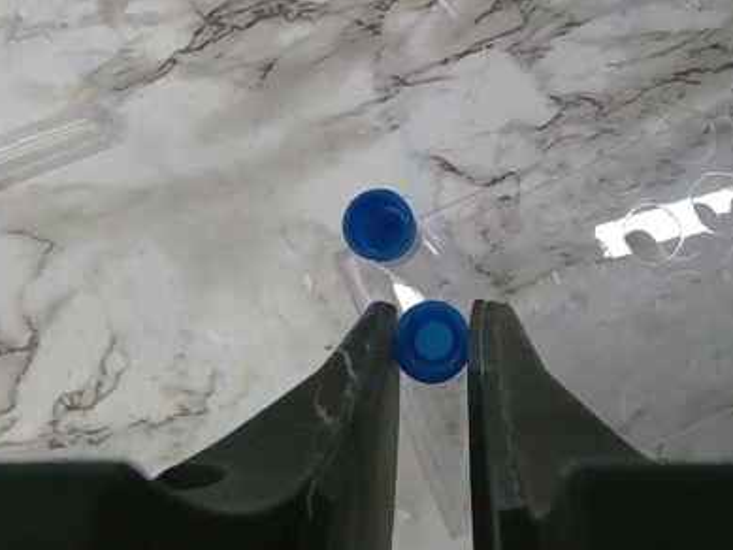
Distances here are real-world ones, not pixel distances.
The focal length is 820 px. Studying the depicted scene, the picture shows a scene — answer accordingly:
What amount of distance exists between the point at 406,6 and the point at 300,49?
3.5cm

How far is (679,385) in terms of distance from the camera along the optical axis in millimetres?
221

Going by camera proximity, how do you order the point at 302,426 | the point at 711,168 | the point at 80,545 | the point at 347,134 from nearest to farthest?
the point at 80,545 → the point at 302,426 → the point at 711,168 → the point at 347,134

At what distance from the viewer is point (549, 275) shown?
9.09 inches

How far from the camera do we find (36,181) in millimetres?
263

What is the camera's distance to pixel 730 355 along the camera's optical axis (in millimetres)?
219

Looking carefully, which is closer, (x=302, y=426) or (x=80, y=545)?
(x=80, y=545)

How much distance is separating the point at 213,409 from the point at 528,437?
0.17 m

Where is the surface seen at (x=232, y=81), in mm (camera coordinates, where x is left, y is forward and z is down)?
(40, 255, -60)

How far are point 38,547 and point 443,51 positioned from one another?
22.7 centimetres

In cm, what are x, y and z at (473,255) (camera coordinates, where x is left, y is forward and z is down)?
(-3.2, 23.5, -0.6)

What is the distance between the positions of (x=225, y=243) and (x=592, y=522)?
8.71 inches

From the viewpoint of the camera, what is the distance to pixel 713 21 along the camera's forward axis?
230 millimetres

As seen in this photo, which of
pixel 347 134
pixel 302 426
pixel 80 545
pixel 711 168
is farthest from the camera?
pixel 347 134

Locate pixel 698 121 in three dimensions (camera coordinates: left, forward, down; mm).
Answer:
(-98, 228, -45)

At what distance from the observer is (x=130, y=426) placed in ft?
0.81

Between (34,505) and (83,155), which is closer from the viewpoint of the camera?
(34,505)

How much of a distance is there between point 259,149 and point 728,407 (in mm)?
156

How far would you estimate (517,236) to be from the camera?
9.20 inches

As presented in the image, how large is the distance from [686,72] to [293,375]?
0.480 feet

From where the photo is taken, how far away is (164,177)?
10.06 inches

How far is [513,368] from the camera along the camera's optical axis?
10.7 centimetres
